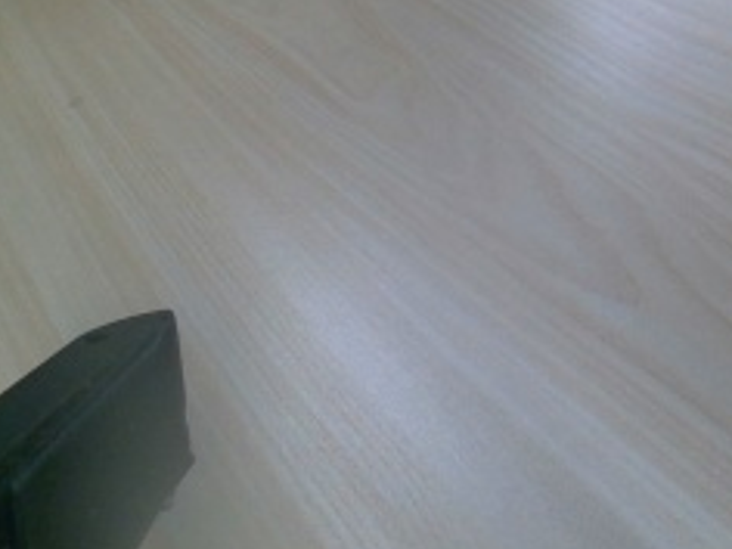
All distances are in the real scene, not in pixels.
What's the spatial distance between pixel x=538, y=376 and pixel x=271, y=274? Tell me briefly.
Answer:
The distance is about 84 mm.
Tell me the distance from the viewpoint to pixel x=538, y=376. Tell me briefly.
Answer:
170 mm from the camera.
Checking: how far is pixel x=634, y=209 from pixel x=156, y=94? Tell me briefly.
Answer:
183 mm
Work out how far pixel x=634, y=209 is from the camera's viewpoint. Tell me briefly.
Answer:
Around 197 mm.
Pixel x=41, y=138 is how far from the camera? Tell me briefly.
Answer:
Looks like 264 mm.
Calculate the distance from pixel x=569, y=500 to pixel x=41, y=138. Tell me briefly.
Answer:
Straight line: 226 mm.
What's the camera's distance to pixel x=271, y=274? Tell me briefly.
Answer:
Roughly 205 mm.
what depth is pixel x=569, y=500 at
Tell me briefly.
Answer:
It's about 149 mm away.
